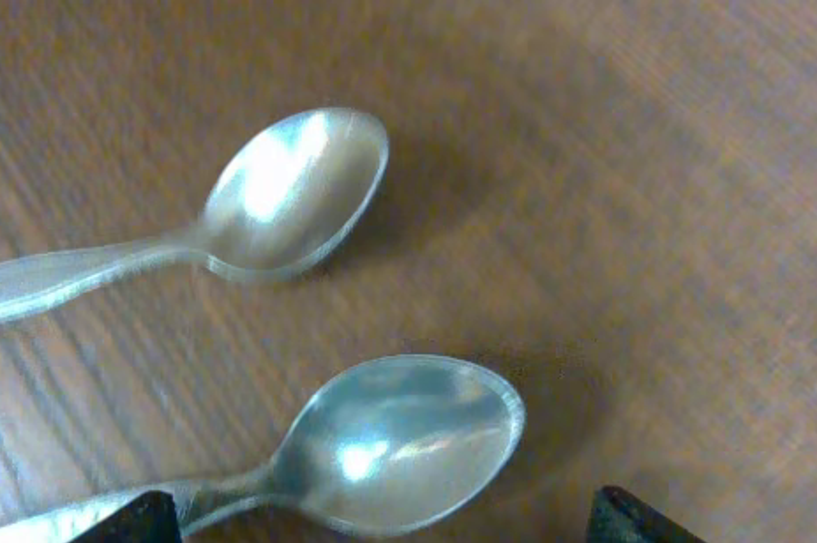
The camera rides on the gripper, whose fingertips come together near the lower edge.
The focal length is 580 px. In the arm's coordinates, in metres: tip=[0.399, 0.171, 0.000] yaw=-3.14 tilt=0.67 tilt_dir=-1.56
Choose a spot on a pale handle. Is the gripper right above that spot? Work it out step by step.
Pale handle: pixel (4, 291)
Going straight down, the gripper lands at: (383, 517)
Error right in the image ≈ -0.075 m
Error up in the image ≈ 0.040 m
Image right, in the arm's axes = (cos(yaw), sin(yaw)) = (cos(-3.14), sin(-3.14)) = (-1.000, -0.002)
Image up, in the arm's axes = (-sin(yaw), cos(yaw)) = (0.002, -1.000)
Move = error right × image right + error up × image up = -0.075 × (-1.000, -0.002) + 0.040 × (0.002, -1.000) = (0.075, -0.040) m
Goal = tip + move = (0.399, 0.171) + (0.075, -0.040) = (0.474, 0.131) m
Distance to move = √(0.075² + (-0.040)²) = 0.085 m
Lined up (within 0.02 m)? 0.085 ≥ 0.02, so no
